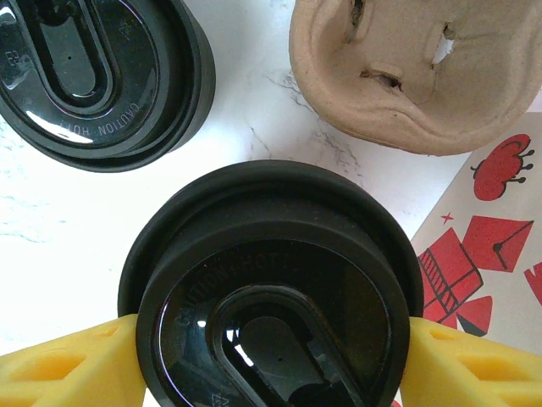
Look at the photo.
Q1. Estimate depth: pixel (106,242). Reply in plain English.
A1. Close to 20.5 centimetres.

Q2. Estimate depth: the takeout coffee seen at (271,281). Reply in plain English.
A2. Close to 8.1 centimetres.

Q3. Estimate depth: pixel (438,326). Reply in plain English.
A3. Close to 8.3 centimetres.

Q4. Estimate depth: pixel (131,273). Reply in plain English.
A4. Close to 9.3 centimetres.

